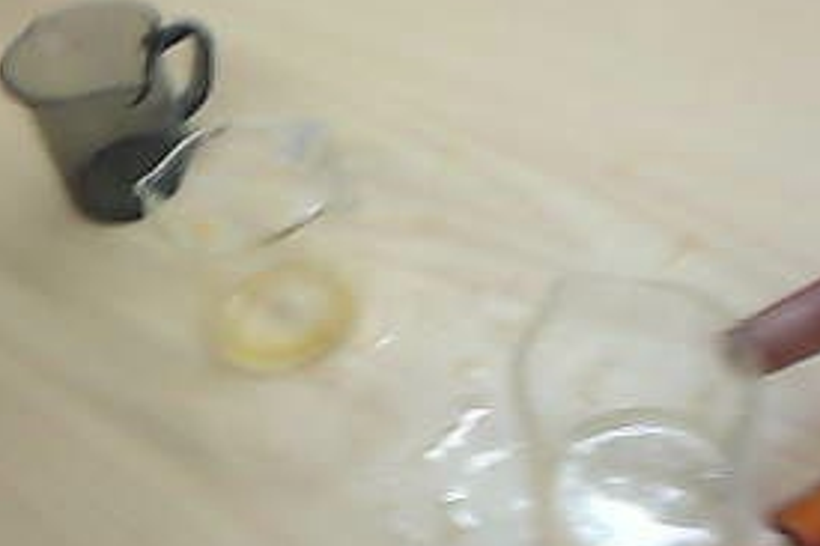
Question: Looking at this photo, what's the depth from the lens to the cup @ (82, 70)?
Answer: 50.1 centimetres

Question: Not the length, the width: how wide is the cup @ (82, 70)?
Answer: 6.9 centimetres

